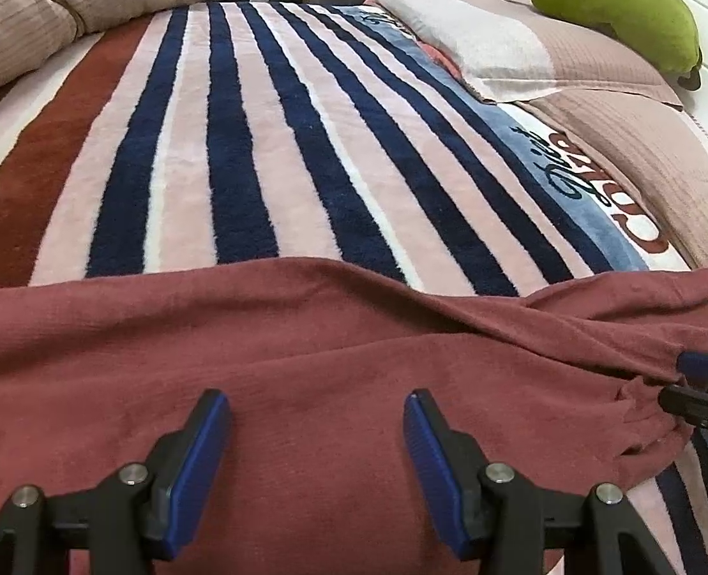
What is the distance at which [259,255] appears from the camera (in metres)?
0.20

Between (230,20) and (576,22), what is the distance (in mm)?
627

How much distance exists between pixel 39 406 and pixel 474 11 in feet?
2.56

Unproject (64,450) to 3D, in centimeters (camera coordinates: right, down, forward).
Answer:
(-10.1, 5.8, 10.2)

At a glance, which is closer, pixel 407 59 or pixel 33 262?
pixel 33 262

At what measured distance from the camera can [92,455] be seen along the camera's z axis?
10.4 cm

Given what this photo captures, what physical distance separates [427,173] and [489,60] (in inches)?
12.48

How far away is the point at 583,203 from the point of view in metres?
0.34

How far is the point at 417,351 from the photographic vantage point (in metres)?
0.16

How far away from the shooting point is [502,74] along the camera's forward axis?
46.7 cm

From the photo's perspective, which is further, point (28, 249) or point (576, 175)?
point (576, 175)

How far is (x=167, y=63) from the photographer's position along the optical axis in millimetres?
378

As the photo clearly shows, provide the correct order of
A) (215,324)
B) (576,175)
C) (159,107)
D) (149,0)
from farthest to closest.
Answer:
(149,0) > (576,175) > (159,107) > (215,324)

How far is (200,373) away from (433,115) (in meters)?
0.36

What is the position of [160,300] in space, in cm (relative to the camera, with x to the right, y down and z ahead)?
(-7.7, 0.5, 14.3)

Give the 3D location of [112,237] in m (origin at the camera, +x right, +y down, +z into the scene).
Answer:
(-0.131, -0.028, 0.183)

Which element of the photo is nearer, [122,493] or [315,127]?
[122,493]

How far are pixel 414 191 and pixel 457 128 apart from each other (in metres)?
0.15

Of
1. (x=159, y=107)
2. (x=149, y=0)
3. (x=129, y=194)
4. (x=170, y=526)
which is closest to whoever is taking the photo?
(x=170, y=526)

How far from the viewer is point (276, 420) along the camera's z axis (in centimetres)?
13.3

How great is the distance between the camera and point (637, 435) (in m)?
0.15

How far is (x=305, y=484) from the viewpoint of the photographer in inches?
4.67

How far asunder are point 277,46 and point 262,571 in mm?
573
